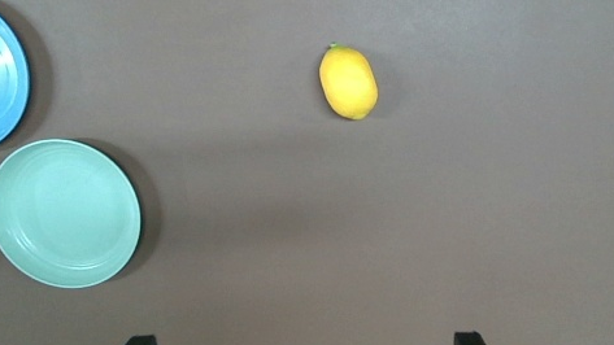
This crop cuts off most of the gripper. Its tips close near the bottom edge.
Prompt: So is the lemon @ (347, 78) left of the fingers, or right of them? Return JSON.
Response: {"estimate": "right"}

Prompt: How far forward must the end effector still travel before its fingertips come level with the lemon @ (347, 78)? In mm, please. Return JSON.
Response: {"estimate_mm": 405}

